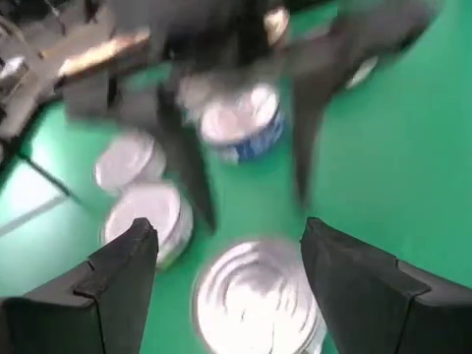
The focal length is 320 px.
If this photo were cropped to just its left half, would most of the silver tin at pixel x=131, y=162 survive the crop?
yes
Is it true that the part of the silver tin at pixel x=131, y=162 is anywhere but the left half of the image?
no
